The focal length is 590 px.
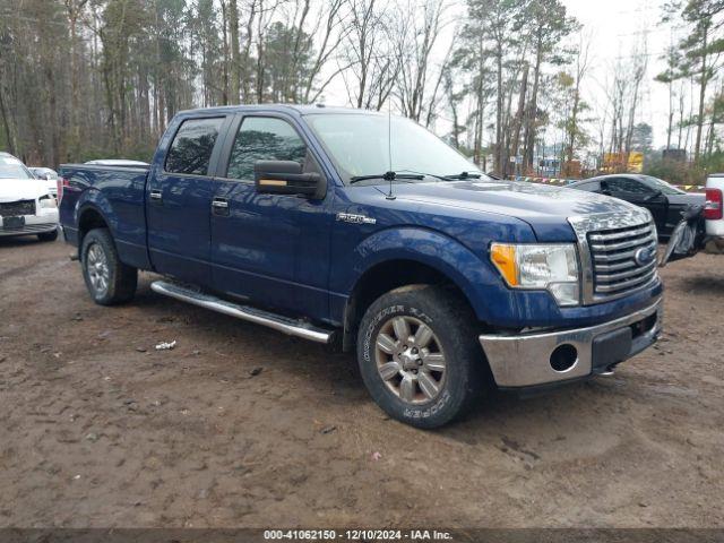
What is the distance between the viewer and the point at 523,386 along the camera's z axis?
3076mm

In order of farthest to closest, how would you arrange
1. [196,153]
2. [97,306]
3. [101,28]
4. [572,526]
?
[101,28] → [97,306] → [196,153] → [572,526]

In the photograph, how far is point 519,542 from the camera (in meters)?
2.49

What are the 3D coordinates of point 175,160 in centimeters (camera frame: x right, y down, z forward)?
(-163, -98, 517)

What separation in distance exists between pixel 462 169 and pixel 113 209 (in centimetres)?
343

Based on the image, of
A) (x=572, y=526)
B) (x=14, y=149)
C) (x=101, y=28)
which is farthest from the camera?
(x=14, y=149)

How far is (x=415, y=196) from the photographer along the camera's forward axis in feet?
11.8

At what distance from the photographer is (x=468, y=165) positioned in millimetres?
4770

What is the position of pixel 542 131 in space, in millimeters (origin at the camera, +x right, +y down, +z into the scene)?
(12227, -9467, 40031)

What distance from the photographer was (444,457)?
3.18 metres

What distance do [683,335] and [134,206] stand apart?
5312 millimetres

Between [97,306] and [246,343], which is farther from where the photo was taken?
[97,306]

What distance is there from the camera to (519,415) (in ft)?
12.2

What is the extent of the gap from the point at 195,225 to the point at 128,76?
37390mm

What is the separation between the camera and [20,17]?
92.4 feet

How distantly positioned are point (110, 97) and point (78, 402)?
102 feet

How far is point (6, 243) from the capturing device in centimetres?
1138

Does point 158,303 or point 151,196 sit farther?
point 158,303

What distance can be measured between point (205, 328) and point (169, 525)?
314 centimetres

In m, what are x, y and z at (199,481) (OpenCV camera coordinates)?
(-0.80, 1.04, 2.92)

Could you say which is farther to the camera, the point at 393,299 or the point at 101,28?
the point at 101,28

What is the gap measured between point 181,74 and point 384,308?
3958 centimetres

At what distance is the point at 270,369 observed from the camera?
14.9ft
